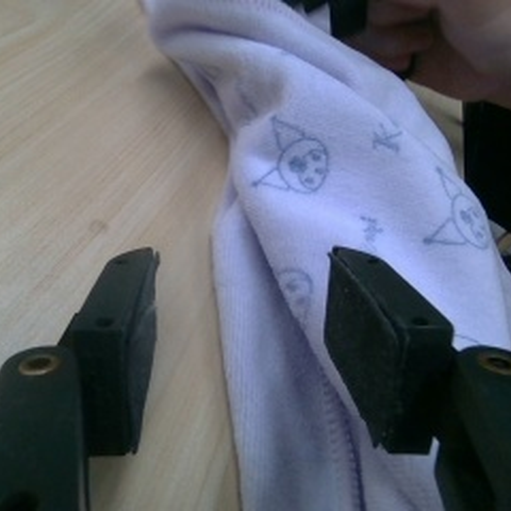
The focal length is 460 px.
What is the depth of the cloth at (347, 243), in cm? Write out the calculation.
True size ~ 9.9 cm
Endpoints: (215, 269), (485, 216)
Apparent size = sqrt((485 - 215)**2 + (269 - 216)**2) = 275 px
Depth = focal length * true size / apparent size = 460 * 9.9 / 275 = 16.6 cm
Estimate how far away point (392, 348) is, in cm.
7.1
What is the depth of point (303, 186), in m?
0.160
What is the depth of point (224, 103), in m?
0.194
